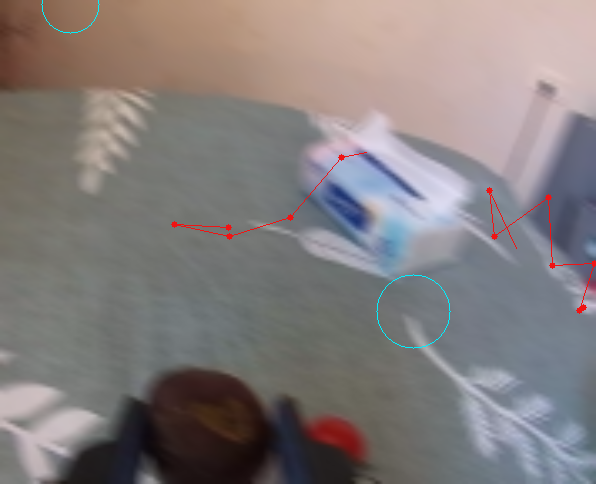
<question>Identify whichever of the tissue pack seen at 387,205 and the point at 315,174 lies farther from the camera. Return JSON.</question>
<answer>{"result": "point at 315,174"}</answer>
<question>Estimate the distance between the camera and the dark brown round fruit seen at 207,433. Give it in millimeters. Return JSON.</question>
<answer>{"result_mm": 103}</answer>
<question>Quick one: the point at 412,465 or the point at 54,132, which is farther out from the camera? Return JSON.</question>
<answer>{"result": "point at 54,132"}</answer>
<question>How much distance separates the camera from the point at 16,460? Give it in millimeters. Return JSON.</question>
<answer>{"result_mm": 138}</answer>
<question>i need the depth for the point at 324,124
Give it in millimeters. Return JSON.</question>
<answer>{"result_mm": 479}</answer>
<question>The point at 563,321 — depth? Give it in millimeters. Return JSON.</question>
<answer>{"result_mm": 362}</answer>
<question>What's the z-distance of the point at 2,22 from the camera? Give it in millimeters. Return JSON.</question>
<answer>{"result_mm": 707}</answer>
